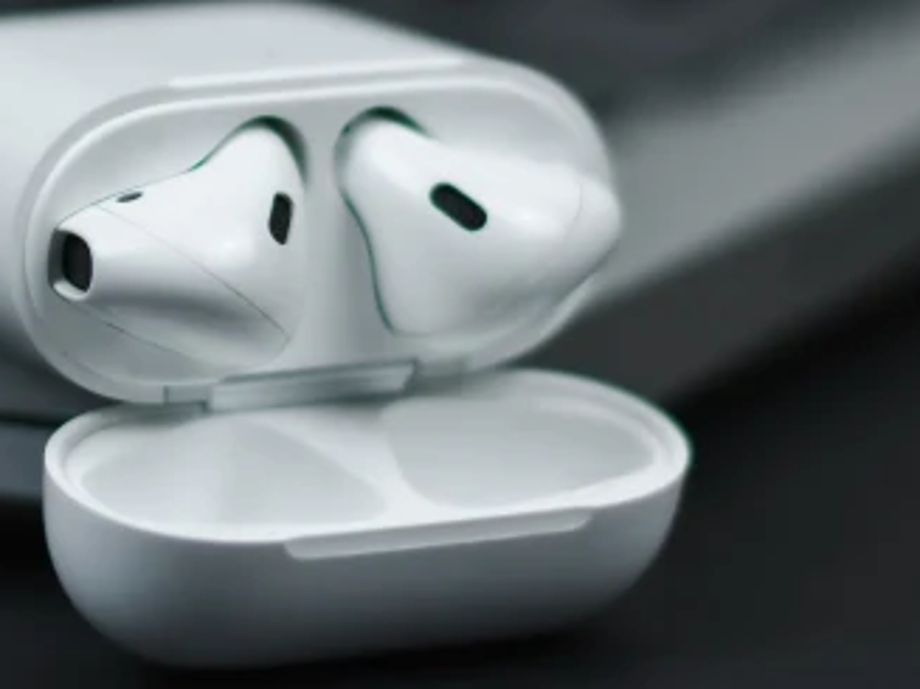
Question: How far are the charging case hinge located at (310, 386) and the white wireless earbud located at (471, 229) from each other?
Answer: 18 mm.

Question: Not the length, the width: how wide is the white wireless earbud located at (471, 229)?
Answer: 13 mm.

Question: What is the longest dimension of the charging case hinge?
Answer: 15 mm.

